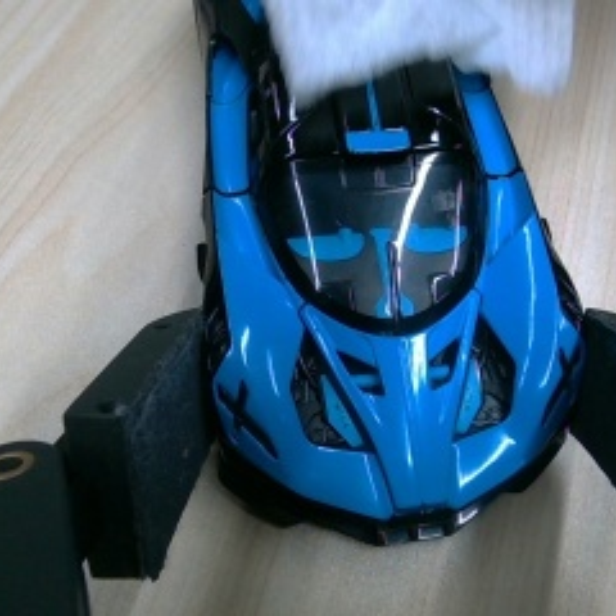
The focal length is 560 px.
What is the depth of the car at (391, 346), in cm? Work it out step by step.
Actual size: about 7.7 cm
Opposite edges: (389, 73), (393, 543)
Size in the image = sqrt((393 - 389)^2 + (543 - 73)^2) = 470 px
Depth = focal length * actual size / size in the image = 560 * 7.7 / 470 = 9.2 cm
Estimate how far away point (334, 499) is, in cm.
8.1
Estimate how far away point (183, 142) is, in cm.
14.1
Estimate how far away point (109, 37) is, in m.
0.155
